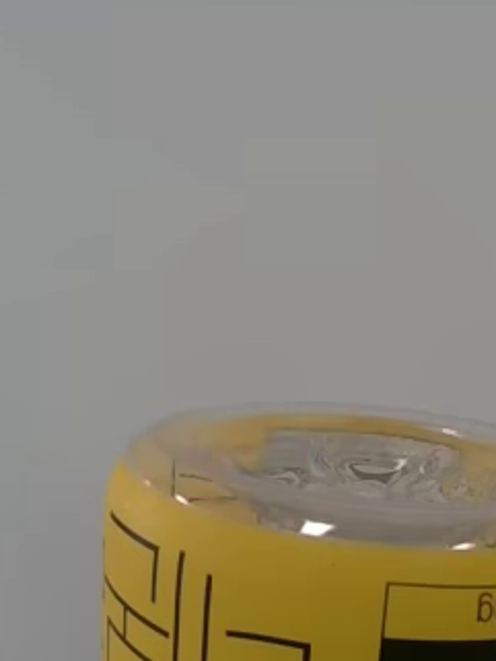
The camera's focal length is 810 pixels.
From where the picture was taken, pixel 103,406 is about 35.6 cm away.
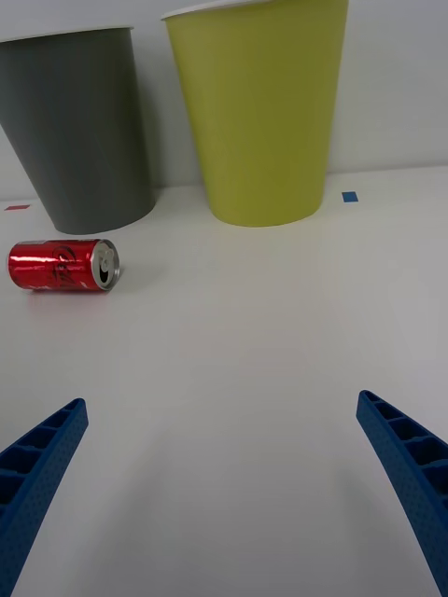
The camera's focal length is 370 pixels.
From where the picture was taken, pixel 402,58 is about 50.3 cm away.
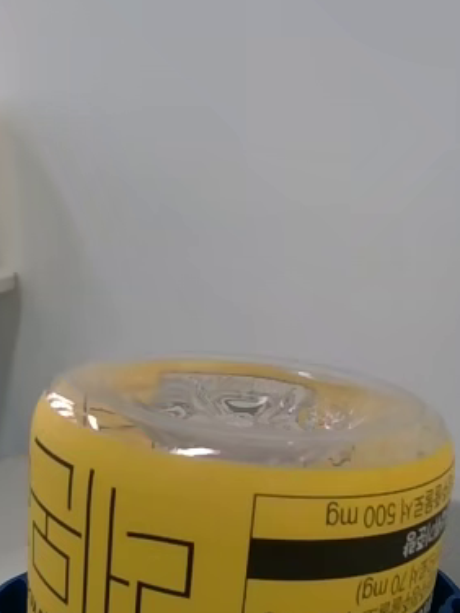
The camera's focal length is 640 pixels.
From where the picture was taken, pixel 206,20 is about 48.6 cm away.
